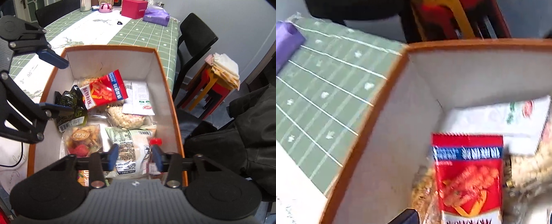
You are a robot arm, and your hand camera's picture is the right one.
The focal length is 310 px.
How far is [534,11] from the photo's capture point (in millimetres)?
1500

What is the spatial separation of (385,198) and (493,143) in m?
0.118

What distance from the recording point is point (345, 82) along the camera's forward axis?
534 millimetres

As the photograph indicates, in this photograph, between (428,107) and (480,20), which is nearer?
(428,107)

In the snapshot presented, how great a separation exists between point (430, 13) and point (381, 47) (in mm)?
554

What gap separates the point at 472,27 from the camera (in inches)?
42.30

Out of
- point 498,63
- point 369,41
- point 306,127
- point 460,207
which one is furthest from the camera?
point 369,41

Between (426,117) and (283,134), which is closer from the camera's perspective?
(426,117)

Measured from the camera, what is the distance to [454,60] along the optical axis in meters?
0.300

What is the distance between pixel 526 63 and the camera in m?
0.259

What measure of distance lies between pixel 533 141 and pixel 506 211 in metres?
0.067

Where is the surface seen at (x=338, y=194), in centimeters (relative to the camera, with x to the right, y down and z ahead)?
(-6.5, 6.6, 24.4)

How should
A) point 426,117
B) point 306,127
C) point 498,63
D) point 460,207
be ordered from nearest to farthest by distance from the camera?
point 460,207, point 498,63, point 426,117, point 306,127

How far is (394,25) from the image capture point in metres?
0.826

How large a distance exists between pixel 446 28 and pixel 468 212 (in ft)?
2.967

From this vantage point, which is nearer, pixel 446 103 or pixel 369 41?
pixel 446 103

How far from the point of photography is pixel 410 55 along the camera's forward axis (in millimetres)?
316

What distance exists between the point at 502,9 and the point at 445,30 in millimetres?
710

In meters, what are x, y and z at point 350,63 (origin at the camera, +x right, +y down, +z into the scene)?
(-0.120, -0.090, 0.563)

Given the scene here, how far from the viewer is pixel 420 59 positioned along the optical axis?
0.315m

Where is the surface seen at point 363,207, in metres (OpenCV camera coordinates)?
(-0.048, 0.084, 0.267)

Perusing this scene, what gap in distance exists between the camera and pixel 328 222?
0.763 feet

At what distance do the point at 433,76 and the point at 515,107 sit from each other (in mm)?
95
